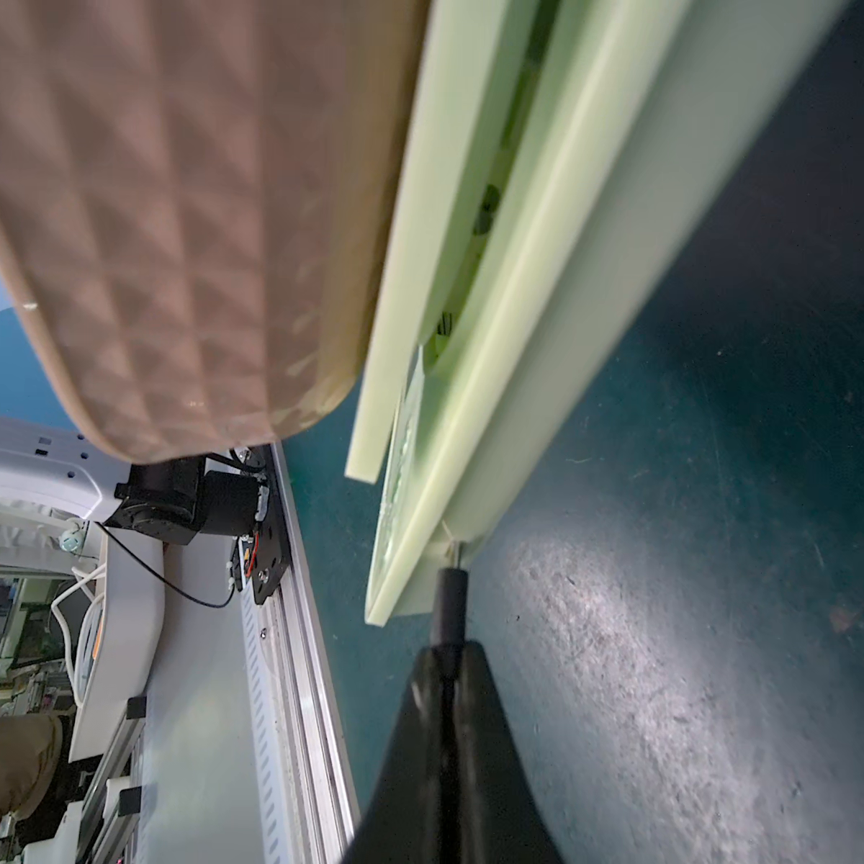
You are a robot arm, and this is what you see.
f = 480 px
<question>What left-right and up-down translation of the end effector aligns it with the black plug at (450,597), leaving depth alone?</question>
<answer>Right by 2 mm, then up by 14 mm.</answer>
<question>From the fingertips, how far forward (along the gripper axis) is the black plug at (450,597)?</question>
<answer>7 mm.</answer>
